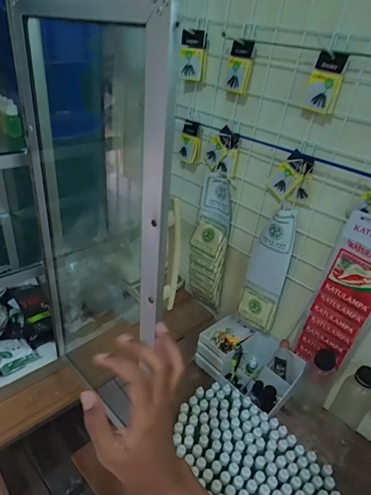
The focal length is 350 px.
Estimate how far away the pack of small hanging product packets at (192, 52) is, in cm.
76.0
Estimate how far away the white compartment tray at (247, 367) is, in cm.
86.9
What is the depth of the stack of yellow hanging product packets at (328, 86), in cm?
61.0
